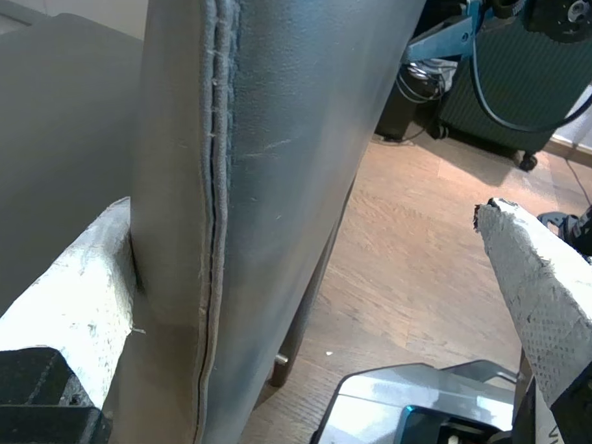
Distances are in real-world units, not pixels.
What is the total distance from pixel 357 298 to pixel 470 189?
2.567 feet

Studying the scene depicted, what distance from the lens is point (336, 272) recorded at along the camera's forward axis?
1196mm

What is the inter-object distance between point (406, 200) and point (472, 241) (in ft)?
0.851

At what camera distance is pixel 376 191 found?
59.87 inches

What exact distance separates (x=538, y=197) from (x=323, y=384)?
3.938 feet

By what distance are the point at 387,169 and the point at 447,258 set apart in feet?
1.505

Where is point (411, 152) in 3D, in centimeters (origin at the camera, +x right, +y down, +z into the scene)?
(47.6, -28.6, 177.1)

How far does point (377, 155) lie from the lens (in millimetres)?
1696

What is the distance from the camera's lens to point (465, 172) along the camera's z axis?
5.701 feet

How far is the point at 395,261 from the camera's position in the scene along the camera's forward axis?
4.196 ft

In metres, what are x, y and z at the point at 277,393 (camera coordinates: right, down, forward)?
(-0.042, 0.375, 0.915)

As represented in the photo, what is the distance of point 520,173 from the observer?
1801mm

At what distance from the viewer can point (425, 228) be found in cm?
142.1

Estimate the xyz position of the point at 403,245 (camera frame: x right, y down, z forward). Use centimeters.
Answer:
(33.5, 7.2, 133.9)

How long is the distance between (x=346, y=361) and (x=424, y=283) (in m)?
0.377

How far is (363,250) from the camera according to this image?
1288 millimetres

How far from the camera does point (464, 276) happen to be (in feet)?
4.242

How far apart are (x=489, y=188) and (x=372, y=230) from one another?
620 mm
